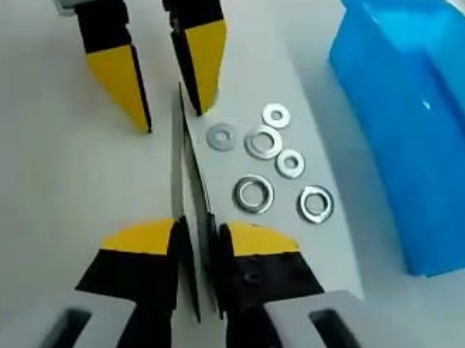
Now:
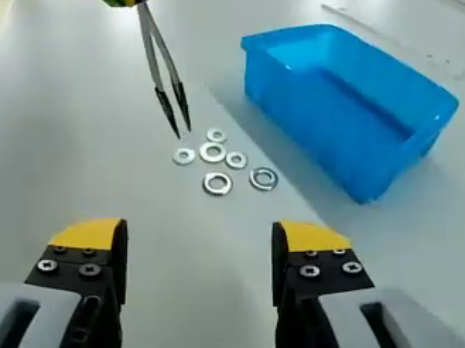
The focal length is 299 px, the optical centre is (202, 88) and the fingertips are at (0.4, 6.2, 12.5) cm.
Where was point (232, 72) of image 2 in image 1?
[321, 30]
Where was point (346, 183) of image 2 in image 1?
[411, 244]
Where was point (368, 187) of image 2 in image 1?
[432, 262]
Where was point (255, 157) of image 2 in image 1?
[315, 166]
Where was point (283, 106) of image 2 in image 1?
[370, 96]
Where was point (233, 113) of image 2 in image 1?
[307, 88]
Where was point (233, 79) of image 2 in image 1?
[320, 39]
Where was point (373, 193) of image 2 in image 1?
[434, 269]
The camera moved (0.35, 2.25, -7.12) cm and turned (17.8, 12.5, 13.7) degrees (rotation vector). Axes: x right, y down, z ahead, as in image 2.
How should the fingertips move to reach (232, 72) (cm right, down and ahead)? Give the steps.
Match in image 1: (321, 30)
Lens distortion: too large to triangulate
Depth ~ 30.8 cm
Right of the camera = (x - centre x) * depth / focal length = (232 - 202) * 30.8 / 299 = 3.1 cm
Down from the camera = (y - centre y) * depth / focal length = (72 - 88) * 30.8 / 299 = -1.6 cm
From the fingertips = (right, down, depth) - fingertips = (3.1, -1.6, 30.8) - (0.4, 6.2, 12.5) = (2.7, -7.8, 18.3) cm
Between the fingers? no
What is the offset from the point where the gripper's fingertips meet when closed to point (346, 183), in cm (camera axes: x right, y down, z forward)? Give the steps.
Match in image 1: (411, 244)
Lens distortion: too large to triangulate
Depth ~ 17.5 cm
Right of the camera ~ 9.6 cm
Down from the camera ~ 6.3 cm
From the fingertips = (right, down, depth) - fingertips = (9.6, 6.3, 17.5) - (0.4, 6.2, 12.5) = (9.2, 0.1, 5.0) cm
Between the fingers? no
